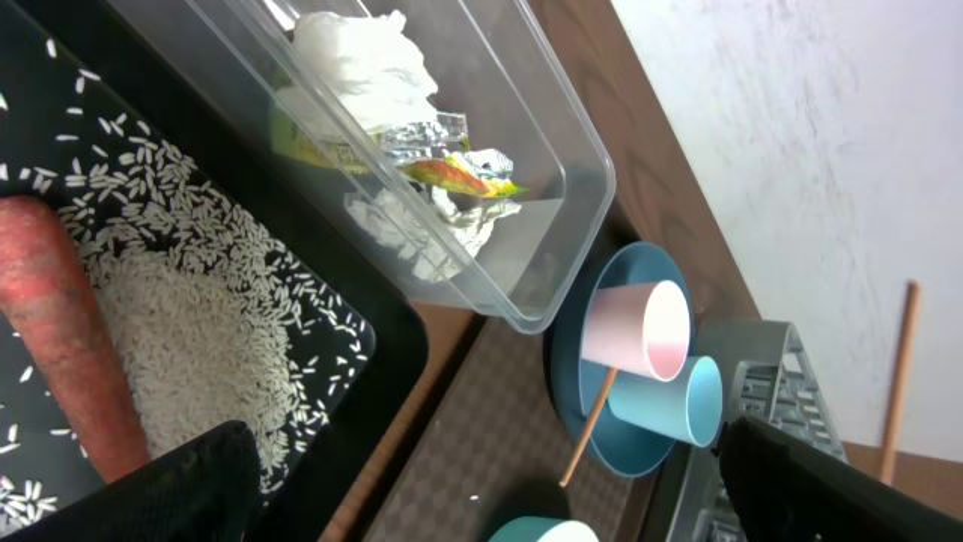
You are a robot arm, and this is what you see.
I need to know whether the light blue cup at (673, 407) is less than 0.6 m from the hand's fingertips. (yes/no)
yes
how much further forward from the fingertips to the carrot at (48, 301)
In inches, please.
about 3.2 in
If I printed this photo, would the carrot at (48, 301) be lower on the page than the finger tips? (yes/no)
no
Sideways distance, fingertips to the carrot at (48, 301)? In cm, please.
left 15.7 cm
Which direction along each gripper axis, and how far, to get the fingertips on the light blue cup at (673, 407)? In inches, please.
right 6.0 in, down 7.9 in and forward 9.4 in
